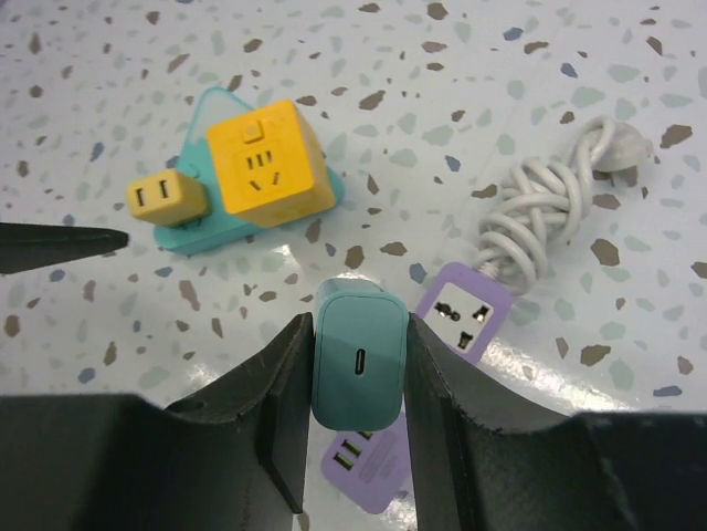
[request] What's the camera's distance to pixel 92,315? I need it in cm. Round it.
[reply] Around 37 cm
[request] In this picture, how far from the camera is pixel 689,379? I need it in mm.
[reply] Around 266 mm
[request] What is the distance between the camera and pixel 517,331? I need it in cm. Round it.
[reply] Around 29 cm
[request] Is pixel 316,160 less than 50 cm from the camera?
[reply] Yes
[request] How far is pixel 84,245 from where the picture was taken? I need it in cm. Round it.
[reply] Around 18 cm
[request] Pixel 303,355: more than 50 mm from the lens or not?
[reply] Yes
